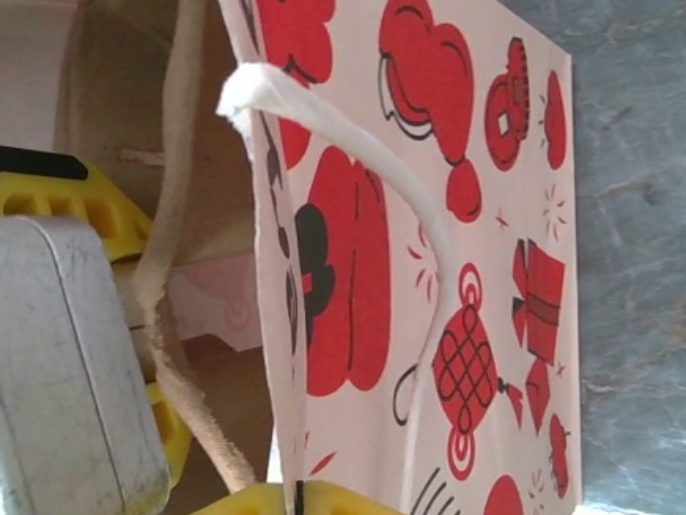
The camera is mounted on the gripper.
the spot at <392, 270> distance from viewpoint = 14.0 centimetres
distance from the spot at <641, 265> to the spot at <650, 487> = 10.0 centimetres
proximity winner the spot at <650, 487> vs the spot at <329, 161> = The spot at <329, 161>
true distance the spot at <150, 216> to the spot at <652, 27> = 23.3 centimetres
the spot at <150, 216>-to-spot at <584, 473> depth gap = 10.9 centimetres
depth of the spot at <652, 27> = 28.1 centimetres
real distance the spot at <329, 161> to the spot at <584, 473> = 24.1 centimetres
